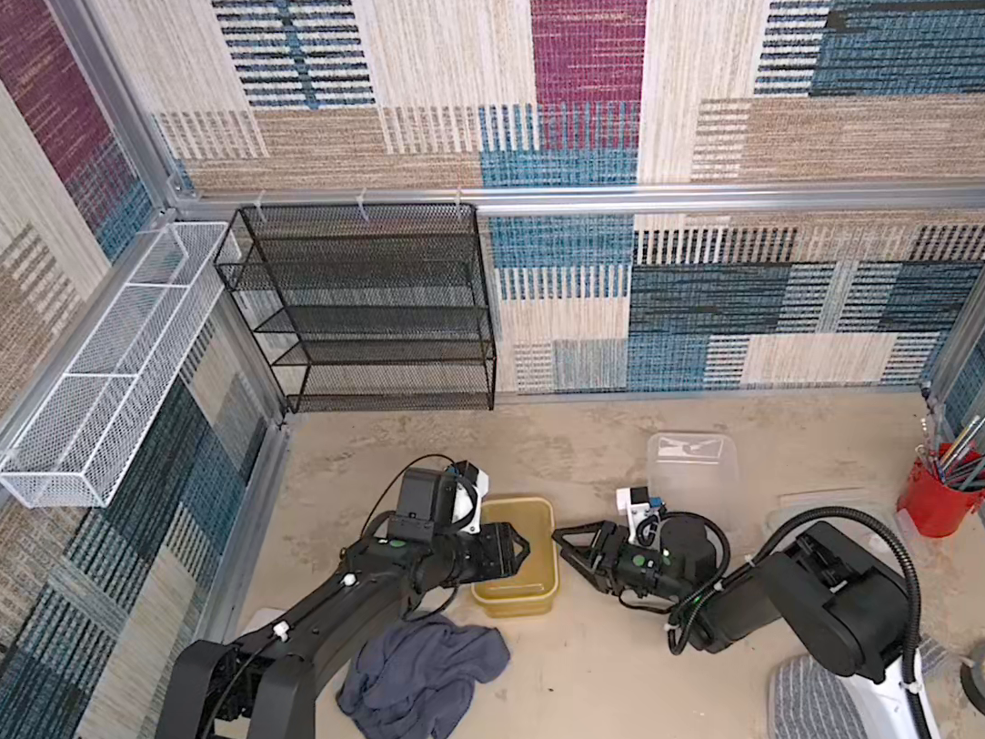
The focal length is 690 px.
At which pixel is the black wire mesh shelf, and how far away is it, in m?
(352, 306), 1.114 m
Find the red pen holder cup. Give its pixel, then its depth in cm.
(936, 508), 101.1 cm
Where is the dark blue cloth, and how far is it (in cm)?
(411, 675), 86.5 cm
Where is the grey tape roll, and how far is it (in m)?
(975, 690), 0.869 m
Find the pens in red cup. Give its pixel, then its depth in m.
(968, 458), 1.001 m
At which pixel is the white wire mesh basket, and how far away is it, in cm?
(90, 421), 73.9 cm
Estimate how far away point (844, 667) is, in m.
0.597
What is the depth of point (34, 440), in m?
0.676
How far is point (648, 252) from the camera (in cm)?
105.4
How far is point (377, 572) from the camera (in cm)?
62.3
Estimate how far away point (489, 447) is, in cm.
116.7
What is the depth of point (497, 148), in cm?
91.5
